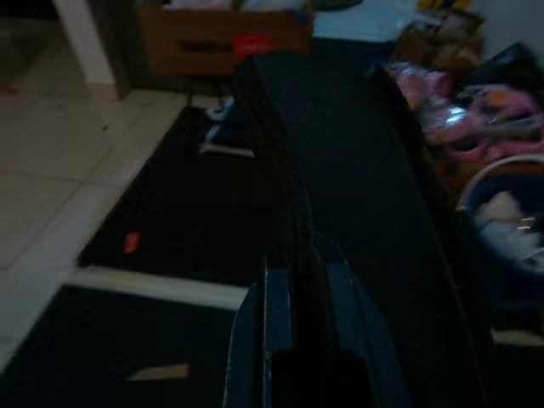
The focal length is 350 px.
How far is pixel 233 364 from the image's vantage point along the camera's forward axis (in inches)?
3.05

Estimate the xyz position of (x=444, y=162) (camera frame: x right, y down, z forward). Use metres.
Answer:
(0.408, -0.089, 0.822)

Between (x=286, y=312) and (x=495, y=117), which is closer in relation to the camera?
(x=286, y=312)

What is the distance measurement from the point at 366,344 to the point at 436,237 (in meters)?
0.080

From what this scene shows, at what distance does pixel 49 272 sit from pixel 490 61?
4.700ft

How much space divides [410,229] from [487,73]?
1.116m

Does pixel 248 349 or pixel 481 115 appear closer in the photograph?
pixel 248 349

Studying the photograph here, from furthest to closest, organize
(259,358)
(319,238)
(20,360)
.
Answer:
(20,360), (319,238), (259,358)

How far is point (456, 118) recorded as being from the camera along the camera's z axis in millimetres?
887

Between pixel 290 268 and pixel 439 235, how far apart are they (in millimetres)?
79

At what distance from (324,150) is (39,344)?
3.156 feet

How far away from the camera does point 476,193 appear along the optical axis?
2.623 feet

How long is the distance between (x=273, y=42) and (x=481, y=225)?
2.268ft

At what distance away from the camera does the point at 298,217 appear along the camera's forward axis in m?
0.098

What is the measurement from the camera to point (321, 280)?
0.079 metres

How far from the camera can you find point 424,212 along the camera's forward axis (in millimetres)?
137

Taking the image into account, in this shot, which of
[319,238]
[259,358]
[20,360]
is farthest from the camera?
[20,360]

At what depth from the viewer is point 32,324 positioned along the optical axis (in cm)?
87.0

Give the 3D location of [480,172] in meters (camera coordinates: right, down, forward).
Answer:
(0.484, -0.065, 0.803)

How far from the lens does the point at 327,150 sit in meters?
0.142

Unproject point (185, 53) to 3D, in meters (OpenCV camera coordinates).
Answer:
(-0.238, -0.403, 0.948)

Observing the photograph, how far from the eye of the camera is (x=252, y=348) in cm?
6.9
